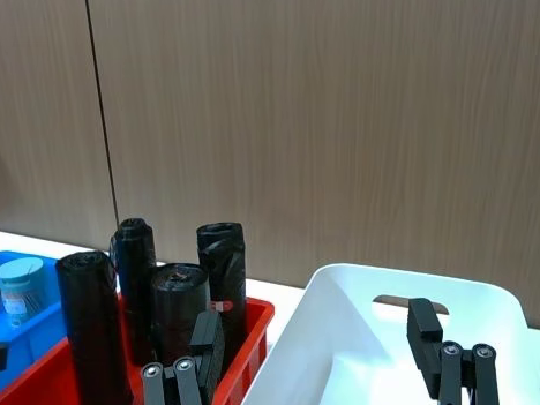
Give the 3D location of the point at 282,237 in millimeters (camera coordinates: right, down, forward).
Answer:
(18, 48, 637)

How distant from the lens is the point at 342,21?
507 millimetres

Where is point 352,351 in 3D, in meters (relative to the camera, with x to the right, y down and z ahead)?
(0.090, 0.161, 0.492)

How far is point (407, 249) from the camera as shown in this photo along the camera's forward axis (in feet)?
1.864

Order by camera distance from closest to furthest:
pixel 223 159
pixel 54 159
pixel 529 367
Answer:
pixel 529 367 < pixel 223 159 < pixel 54 159

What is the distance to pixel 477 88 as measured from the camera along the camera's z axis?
47.2 cm

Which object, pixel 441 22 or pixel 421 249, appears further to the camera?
pixel 421 249

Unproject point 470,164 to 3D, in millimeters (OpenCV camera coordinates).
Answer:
(229, -44, 502)

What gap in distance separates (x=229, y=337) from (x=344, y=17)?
1.210 ft

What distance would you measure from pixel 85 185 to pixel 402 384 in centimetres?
56.1

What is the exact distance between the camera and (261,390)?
1.083 ft

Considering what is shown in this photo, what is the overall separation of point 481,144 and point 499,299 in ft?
0.576

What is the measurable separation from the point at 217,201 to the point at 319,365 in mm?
285

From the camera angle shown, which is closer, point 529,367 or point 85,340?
point 529,367

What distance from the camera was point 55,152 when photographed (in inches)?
29.65

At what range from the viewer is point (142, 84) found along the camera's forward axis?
646 millimetres

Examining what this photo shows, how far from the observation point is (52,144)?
2.460 feet

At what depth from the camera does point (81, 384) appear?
41.6cm

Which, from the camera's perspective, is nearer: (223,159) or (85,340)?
(85,340)

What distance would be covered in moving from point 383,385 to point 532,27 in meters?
0.395

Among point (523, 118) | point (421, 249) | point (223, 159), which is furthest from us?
point (223, 159)

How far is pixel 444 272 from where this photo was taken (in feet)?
1.833

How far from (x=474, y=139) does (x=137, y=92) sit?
0.455m
